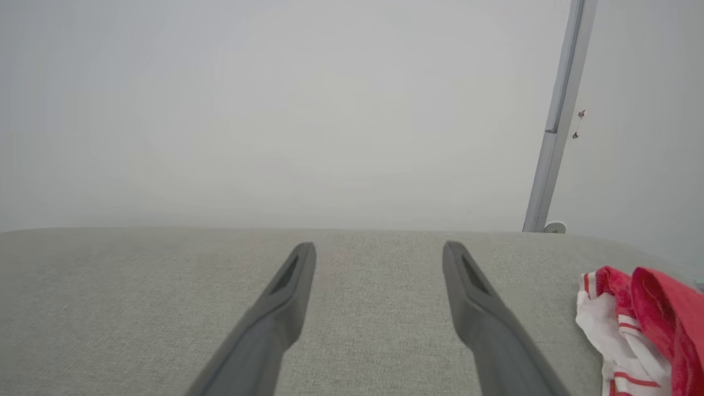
Euclidean the post at (558, 114)–the garment at (676, 344) (centimetres) = 42
the post at (558, 114) camera distance (centimetres) = 52
lens-to-garment at (676, 344) distance (centimetres) = 20
more distant: the point at (555, 54) or the point at (649, 155) = point at (649, 155)
direct distance the point at (337, 204)–the point at (569, 111) (centimetres) = 45
the point at (364, 52) camera distance (centimetres) = 49
viewer distance to the point at (283, 114) (centimetres) = 56
the point at (337, 204)-the point at (106, 285) closer to camera = point at (106, 285)
